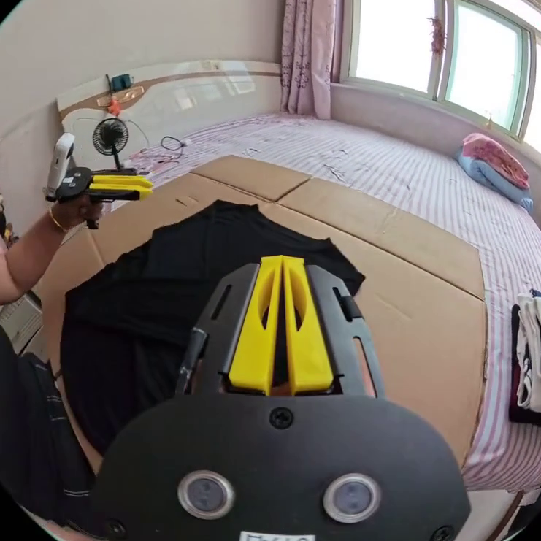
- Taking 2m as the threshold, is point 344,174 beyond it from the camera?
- no
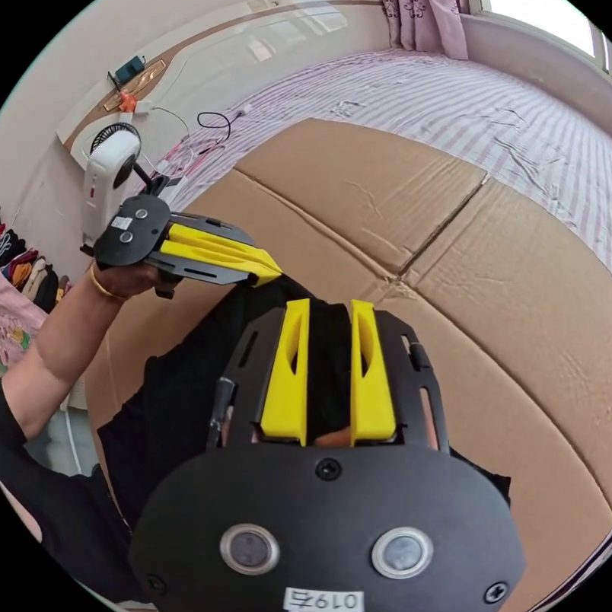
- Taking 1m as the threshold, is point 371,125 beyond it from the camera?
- no
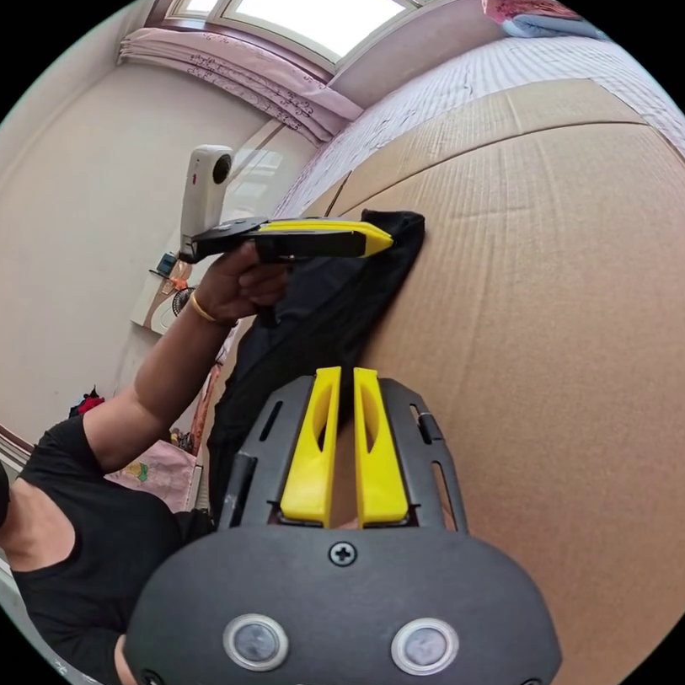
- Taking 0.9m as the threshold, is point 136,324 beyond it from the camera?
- yes
